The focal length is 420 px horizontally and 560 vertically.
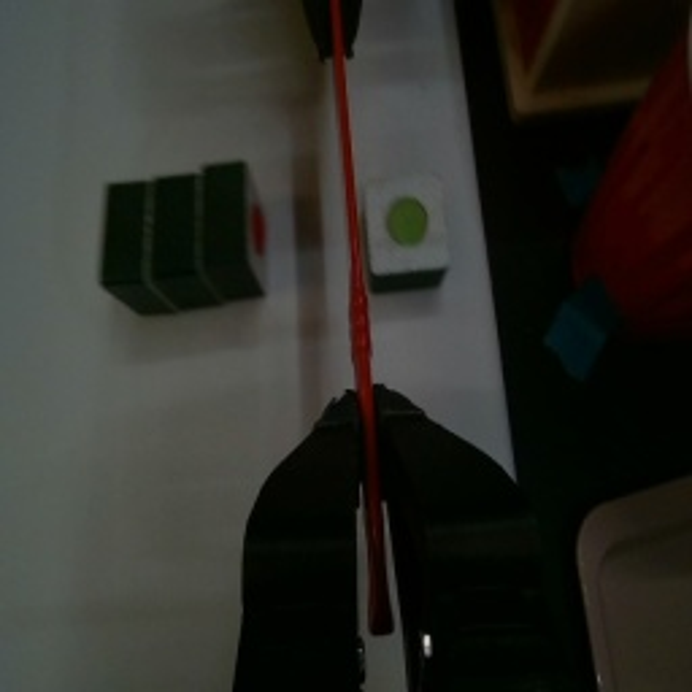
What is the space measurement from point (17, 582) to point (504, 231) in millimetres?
290

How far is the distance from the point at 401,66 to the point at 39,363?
0.251 meters

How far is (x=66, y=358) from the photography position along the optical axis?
232 mm

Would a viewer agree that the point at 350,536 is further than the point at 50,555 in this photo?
No

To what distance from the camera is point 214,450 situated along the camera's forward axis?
22.0 cm

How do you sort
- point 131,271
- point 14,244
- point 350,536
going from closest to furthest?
point 350,536, point 131,271, point 14,244

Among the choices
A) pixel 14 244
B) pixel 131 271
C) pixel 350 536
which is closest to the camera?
pixel 350 536

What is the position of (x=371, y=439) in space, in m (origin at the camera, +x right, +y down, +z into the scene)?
(0.006, 0.018, 0.113)

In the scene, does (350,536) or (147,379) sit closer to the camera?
(350,536)

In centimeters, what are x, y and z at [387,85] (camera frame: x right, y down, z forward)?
(2.5, -12.3, 26.5)

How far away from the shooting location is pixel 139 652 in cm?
20.1

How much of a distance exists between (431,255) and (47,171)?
23.4cm

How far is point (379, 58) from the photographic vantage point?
268 mm

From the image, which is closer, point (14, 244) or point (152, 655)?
point (152, 655)

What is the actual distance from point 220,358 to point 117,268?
60 millimetres

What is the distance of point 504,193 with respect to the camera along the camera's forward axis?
247mm

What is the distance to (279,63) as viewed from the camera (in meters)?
0.270

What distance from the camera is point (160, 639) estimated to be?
0.202 meters

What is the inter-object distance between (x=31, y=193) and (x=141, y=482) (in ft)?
0.501

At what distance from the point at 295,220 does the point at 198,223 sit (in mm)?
62

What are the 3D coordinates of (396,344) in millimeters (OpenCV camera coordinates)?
(26, -1, 231)

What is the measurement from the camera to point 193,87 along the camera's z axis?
10.51 inches

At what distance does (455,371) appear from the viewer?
0.228 m
